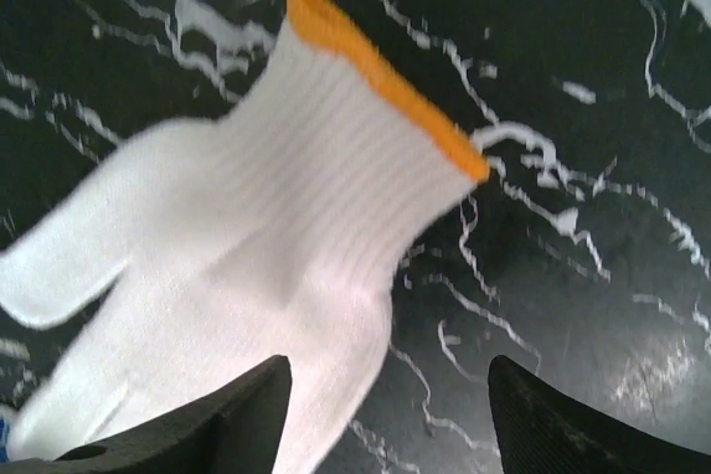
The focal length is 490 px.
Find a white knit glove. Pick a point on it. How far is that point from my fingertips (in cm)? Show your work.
Where the fingertips would meet: at (389, 367), depth: about 14.9 cm
White knit glove: at (250, 235), depth: about 17.0 cm
Ahead = object depth - fingertip depth = 17.0 - 14.9 = 2.1 cm
Right of the fingertips: about -4.9 cm
Down from the fingertips: about -4.3 cm
Distance = sqrt(ahead^2 + right^2 + down^2) = sqrt(2.1^2 + (-4.9)^2 + (-4.3)^2) = 6.8 cm
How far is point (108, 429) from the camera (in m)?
0.205
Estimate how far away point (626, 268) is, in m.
0.162
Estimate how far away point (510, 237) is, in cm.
16.4
